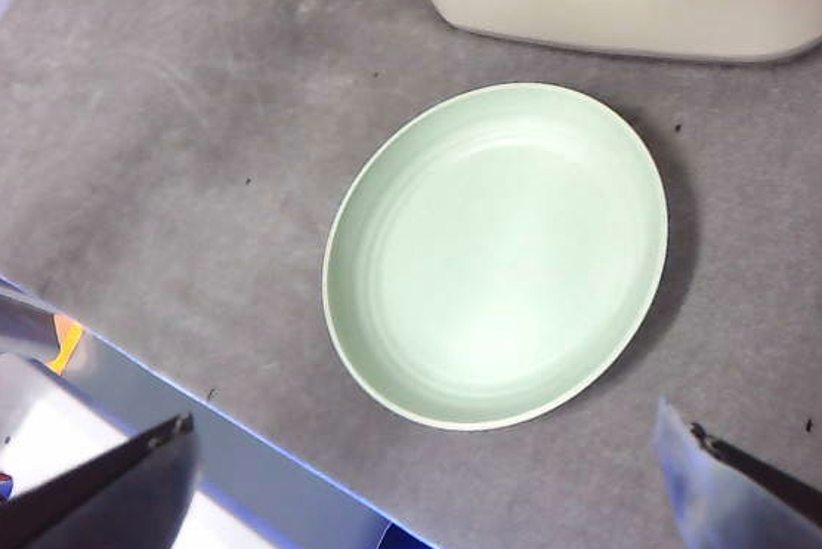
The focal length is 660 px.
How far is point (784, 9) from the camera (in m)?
0.30
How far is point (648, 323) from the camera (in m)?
0.34
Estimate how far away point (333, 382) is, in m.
0.41
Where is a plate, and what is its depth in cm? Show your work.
Position in the image: (494, 253)
Edges: (363, 389), (628, 124)
Size in pixels = sqrt((628 - 363)**2 + (389 - 124)**2) = 375 px
Physical size ~ 19.9 cm
Distance = focal length * physical size / size in pixels = 660 * 19.9 / 375 = 35.0 cm
